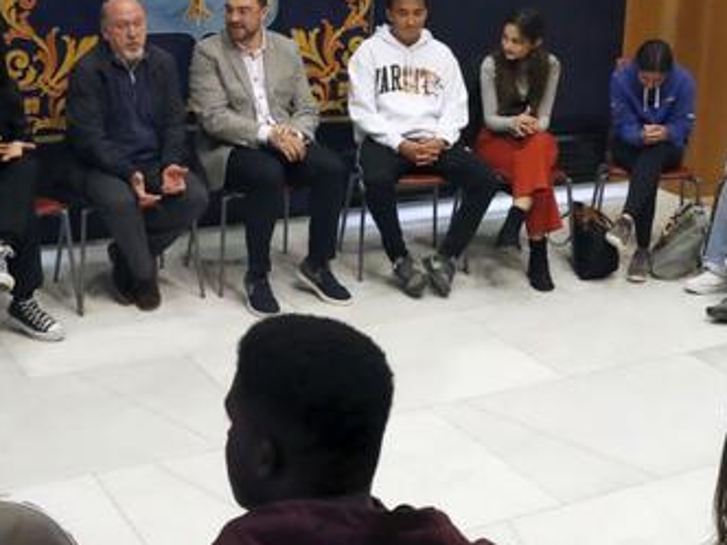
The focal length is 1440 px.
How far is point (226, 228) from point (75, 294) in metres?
0.95

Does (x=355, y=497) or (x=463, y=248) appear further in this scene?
(x=463, y=248)

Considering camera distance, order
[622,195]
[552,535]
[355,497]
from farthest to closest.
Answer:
[622,195]
[552,535]
[355,497]

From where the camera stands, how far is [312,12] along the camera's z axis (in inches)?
248

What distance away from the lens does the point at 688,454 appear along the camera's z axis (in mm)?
4427

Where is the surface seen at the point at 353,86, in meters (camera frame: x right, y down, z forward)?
(-0.04, -0.77, 5.96)

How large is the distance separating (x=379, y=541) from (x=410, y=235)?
4891 mm

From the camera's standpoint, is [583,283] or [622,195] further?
[622,195]

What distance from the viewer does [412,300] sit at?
5.73m

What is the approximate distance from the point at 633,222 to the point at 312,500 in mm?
4635

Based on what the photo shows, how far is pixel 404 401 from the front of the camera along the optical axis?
15.6 feet

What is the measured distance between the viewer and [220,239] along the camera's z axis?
6097 millimetres

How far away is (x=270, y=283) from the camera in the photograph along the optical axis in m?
5.82

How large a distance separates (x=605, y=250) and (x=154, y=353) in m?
2.00

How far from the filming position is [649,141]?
6049 millimetres

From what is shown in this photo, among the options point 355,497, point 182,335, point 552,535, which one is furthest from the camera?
point 182,335

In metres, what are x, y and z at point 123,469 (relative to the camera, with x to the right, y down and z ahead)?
(-0.68, 0.56, 4.22)

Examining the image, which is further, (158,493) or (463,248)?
(463,248)

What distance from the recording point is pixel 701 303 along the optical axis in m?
5.81

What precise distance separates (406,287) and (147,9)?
1.57 metres

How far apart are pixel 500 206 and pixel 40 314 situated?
2.57 meters

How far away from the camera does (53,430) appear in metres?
4.47

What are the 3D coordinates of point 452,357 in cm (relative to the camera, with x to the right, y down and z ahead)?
(32, 30, 514)
